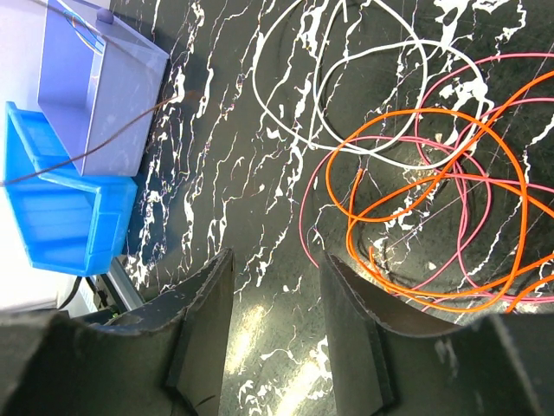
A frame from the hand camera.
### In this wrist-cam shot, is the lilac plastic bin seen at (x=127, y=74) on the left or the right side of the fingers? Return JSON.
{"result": "left"}

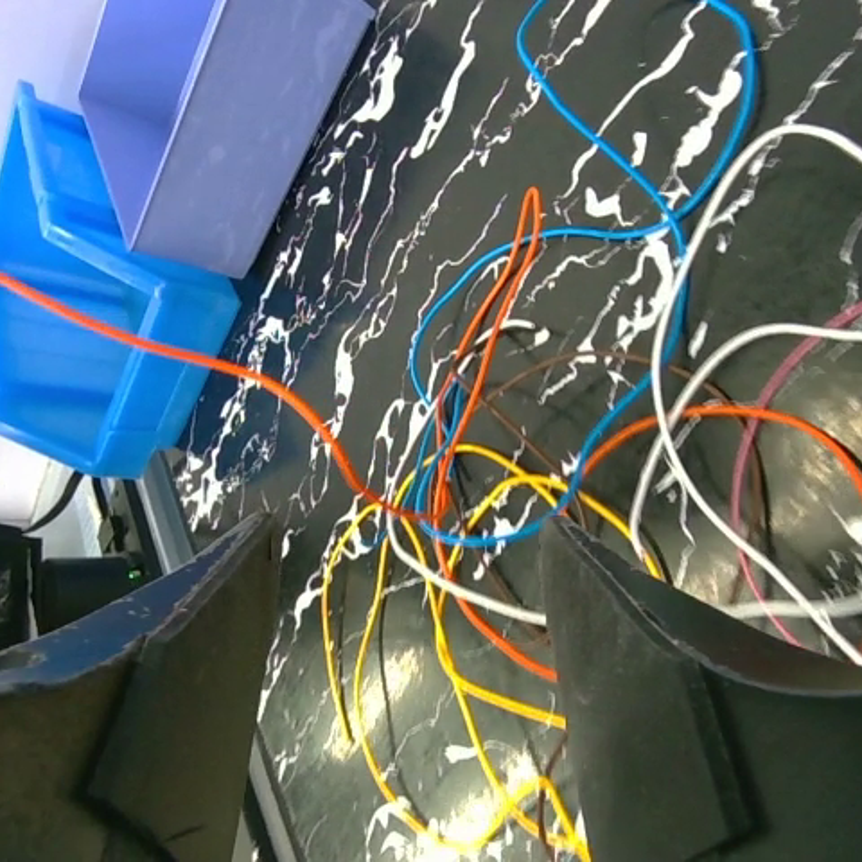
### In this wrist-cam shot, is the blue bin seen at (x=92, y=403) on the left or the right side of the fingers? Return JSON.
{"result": "left"}

